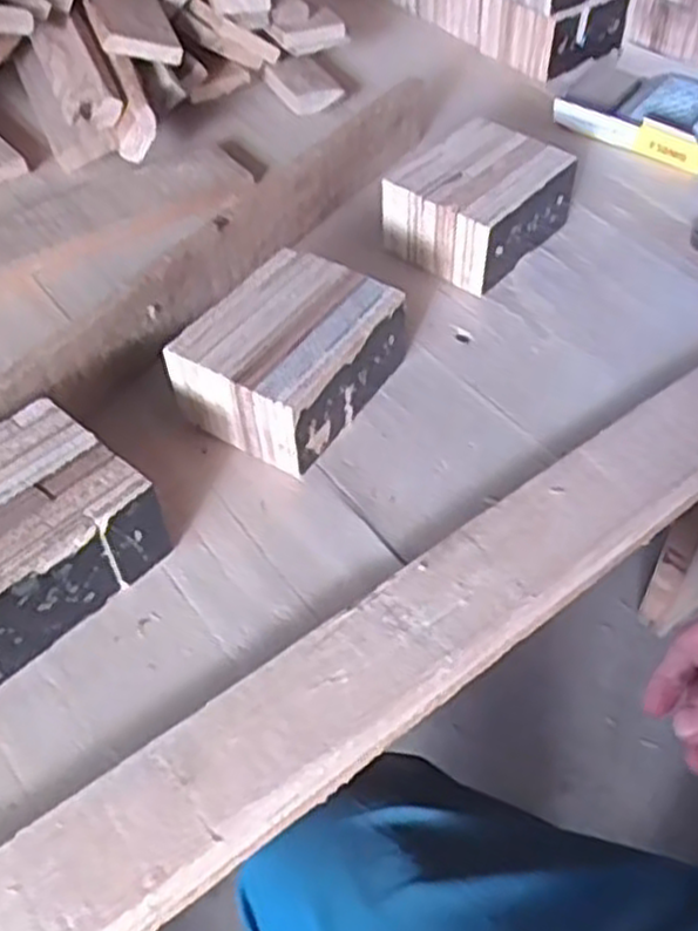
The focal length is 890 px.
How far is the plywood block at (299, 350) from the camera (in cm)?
54.7
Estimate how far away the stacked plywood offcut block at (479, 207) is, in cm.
66.1
